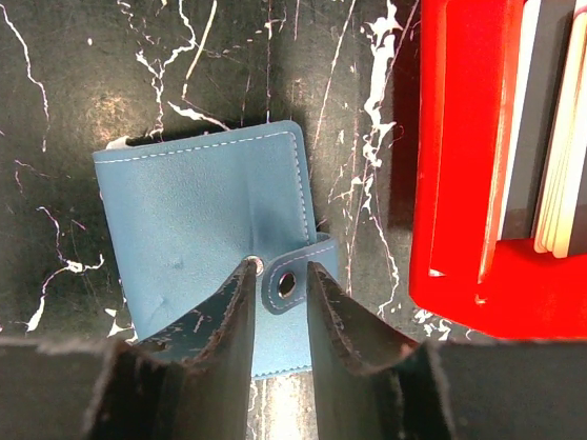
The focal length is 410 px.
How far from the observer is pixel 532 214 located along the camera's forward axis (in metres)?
0.16

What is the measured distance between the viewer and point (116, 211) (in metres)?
0.15

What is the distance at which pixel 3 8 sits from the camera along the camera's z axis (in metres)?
0.14

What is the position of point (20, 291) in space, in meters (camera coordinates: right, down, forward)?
(-0.116, 0.030, 0.172)

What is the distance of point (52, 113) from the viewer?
0.15m

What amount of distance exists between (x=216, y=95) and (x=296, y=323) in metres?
0.10

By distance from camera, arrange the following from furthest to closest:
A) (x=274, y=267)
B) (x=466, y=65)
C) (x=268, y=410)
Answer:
1. (x=268, y=410)
2. (x=274, y=267)
3. (x=466, y=65)

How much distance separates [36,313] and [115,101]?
0.326 feet

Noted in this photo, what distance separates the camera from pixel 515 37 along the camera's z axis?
115 millimetres

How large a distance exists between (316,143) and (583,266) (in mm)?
115

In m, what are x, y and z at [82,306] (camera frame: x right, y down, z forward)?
(-0.092, 0.038, 0.177)

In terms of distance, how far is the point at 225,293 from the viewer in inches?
4.36

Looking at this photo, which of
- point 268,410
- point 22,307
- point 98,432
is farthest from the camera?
point 268,410

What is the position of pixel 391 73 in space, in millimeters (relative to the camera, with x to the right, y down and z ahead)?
(38, -56, 158)

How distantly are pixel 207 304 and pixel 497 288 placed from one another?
0.339 ft

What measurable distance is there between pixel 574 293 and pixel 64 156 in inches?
7.72

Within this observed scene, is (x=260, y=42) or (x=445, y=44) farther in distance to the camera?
(x=260, y=42)

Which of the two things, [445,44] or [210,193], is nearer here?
[445,44]

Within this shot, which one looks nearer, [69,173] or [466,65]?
[466,65]

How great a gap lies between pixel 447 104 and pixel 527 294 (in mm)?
74

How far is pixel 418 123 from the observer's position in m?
0.17

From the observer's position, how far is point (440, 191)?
0.14 meters

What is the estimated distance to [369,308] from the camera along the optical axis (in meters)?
0.19
